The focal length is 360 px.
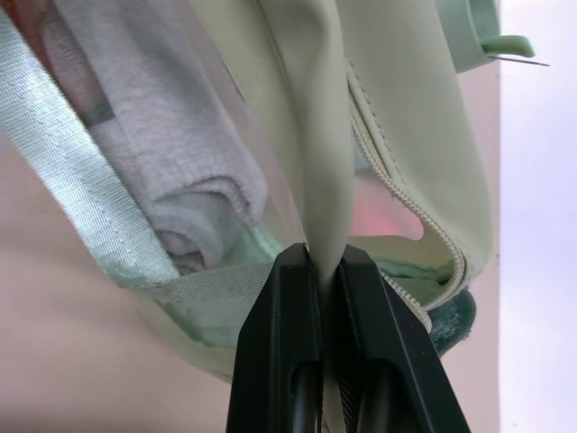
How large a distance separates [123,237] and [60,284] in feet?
0.189

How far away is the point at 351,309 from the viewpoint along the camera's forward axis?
6.6cm

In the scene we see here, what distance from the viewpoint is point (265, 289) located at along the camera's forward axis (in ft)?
0.234

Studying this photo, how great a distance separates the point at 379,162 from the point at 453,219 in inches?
1.03

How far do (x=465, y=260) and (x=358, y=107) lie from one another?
0.050 metres

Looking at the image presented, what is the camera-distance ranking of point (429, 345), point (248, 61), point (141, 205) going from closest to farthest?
point (429, 345), point (248, 61), point (141, 205)

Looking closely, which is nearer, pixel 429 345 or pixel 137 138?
pixel 429 345

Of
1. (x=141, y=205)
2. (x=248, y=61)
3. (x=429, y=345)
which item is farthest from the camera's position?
(x=141, y=205)

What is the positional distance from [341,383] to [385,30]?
8.8 cm

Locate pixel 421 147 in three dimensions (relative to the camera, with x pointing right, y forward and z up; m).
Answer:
(0.038, 0.099, 0.019)

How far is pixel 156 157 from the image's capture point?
13.5 cm

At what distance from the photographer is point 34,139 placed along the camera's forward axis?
11.3cm

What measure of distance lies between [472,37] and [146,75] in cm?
22.6

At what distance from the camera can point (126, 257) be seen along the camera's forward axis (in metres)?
0.130

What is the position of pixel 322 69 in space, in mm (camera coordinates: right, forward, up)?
(8, 78, 32)

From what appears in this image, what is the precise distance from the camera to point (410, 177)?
0.098 m

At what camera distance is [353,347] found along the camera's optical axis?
63mm

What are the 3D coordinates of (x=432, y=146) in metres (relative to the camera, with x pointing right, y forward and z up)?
(0.042, 0.100, 0.020)

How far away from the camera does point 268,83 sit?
0.093 meters

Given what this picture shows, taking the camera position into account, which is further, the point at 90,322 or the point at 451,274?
the point at 90,322

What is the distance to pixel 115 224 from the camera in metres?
0.127
